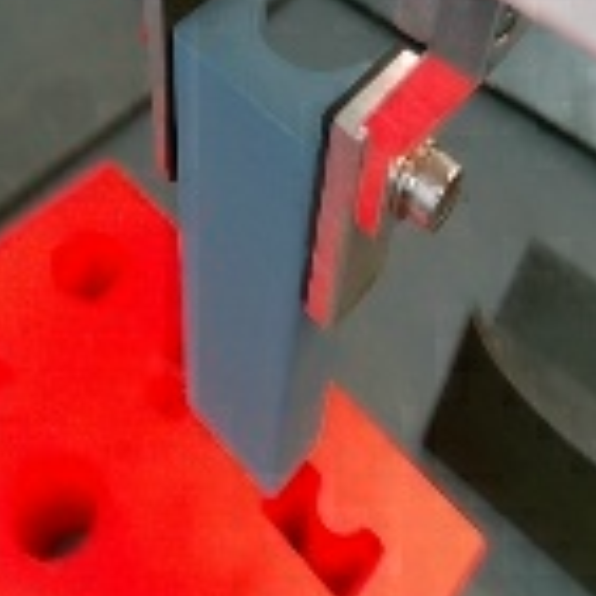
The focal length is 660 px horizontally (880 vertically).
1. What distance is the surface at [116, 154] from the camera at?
about 42.0 centimeters
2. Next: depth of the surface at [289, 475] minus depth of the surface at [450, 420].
about -13.7 centimeters
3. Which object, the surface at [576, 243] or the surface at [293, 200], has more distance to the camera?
the surface at [576, 243]
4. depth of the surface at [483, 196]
about 44.4 centimeters
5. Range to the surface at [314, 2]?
about 54.4 centimeters
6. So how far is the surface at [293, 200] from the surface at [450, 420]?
about 21.7 centimeters
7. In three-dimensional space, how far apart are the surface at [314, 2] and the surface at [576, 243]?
about 24.7 centimeters
